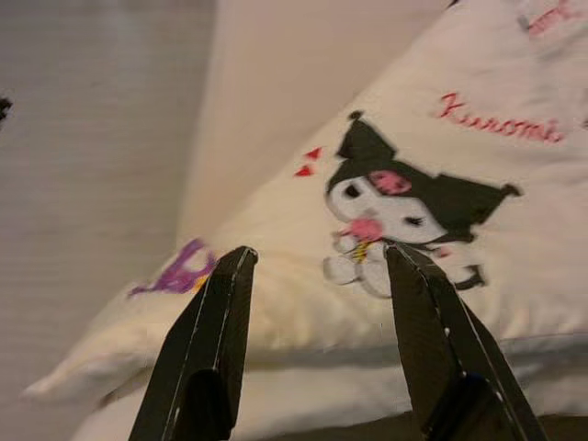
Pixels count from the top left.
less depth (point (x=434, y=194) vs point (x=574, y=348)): point (x=574, y=348)
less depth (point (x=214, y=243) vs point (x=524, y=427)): point (x=524, y=427)
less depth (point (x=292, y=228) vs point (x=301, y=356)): point (x=301, y=356)
